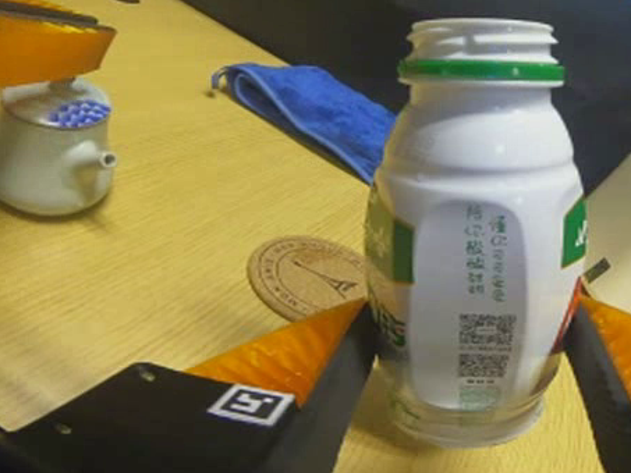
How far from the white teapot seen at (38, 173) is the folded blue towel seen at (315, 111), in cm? 29.5 centimetres.
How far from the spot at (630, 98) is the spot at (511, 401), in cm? 50.7 centimetres.
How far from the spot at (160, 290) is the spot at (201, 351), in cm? 4.3 centimetres.
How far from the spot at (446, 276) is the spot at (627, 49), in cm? 52.0 centimetres.
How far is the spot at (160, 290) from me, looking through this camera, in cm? 21.3 centimetres.
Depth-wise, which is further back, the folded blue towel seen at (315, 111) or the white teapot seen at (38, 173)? The folded blue towel.
